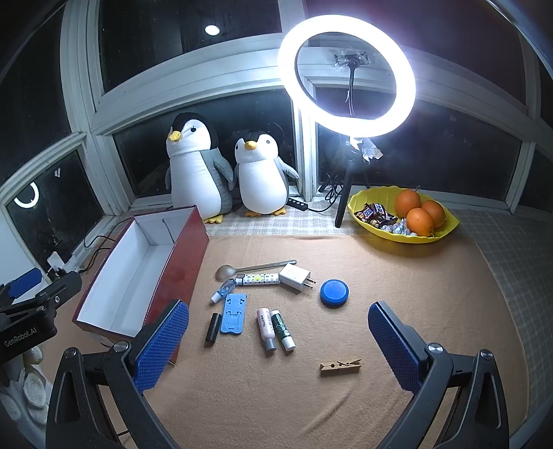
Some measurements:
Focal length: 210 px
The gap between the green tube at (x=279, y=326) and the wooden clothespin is 0.05 meters.
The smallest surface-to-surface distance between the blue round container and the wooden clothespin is 0.10 meters.
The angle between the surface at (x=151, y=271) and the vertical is 89°.
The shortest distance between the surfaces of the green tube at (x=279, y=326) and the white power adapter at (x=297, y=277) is 0.06 meters.
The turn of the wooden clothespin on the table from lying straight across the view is 4°.
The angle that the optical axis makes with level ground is 37°.
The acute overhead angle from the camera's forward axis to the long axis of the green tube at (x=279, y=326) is 18°.
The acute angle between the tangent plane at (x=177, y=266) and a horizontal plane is 89°.
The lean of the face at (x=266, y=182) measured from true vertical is 16°.
